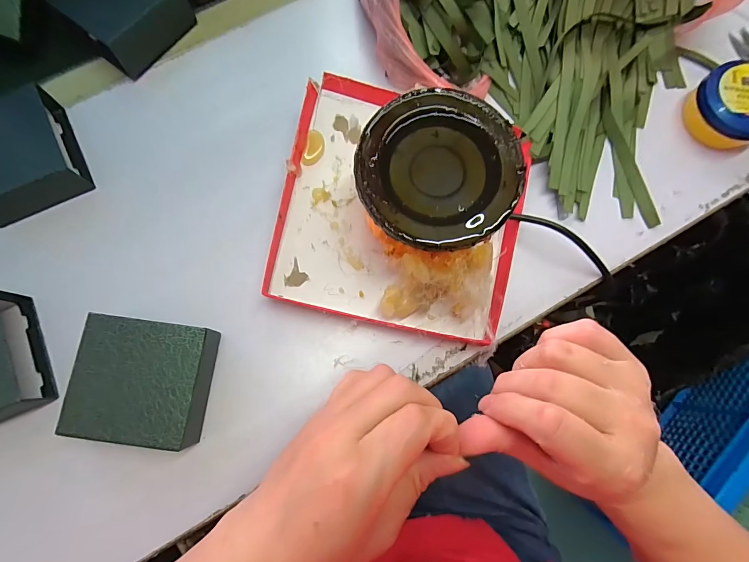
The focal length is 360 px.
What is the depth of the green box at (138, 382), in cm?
28.4
